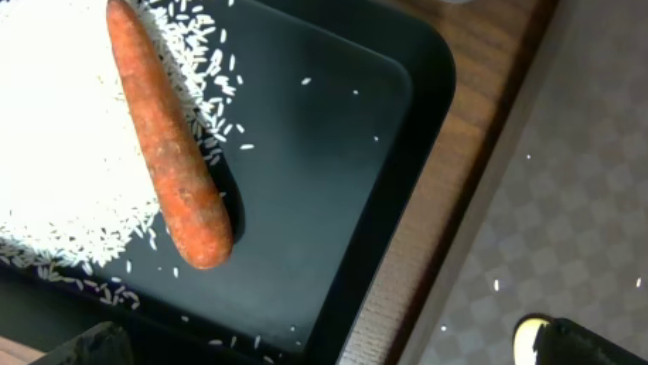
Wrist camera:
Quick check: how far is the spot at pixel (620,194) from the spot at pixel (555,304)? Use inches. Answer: 2.6 in
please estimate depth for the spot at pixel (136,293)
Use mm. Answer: 230 mm
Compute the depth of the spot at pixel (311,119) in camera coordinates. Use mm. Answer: 224 mm
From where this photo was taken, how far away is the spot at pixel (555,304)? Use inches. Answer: 9.2 in
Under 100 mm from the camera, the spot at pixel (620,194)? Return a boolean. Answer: False
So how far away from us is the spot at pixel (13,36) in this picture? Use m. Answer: 0.219 m
